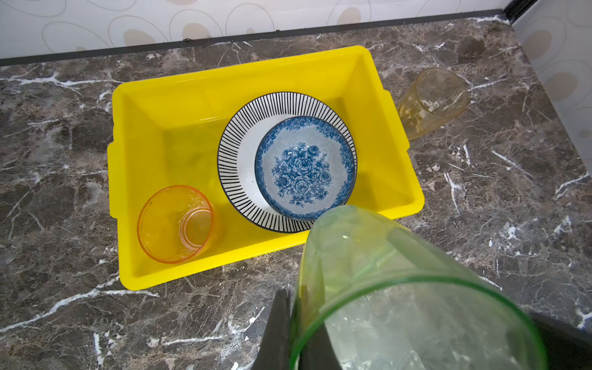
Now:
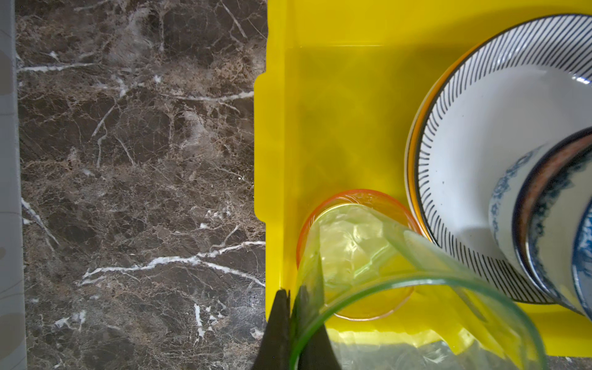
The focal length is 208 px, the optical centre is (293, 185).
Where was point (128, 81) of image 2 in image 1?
[42, 172]
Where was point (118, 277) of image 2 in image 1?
[18, 333]
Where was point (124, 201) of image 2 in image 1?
[31, 260]
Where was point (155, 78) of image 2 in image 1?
[64, 166]
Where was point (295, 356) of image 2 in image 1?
on the gripper
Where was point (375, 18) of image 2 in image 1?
[193, 109]
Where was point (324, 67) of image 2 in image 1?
[180, 137]
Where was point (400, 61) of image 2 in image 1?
[224, 126]
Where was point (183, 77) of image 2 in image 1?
[86, 161]
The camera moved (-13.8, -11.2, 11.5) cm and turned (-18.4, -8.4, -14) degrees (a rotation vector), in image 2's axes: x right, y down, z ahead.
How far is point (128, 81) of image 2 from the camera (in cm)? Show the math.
Same point in image 1: (42, 172)
Lens distortion: small, but non-square pixels can throw off triangulation
Depth ~ 23.5 cm
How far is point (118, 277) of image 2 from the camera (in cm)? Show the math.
Same point in image 1: (18, 333)
Lens distortion: small, but non-square pixels can throw off triangulation
Depth ~ 25.1 cm
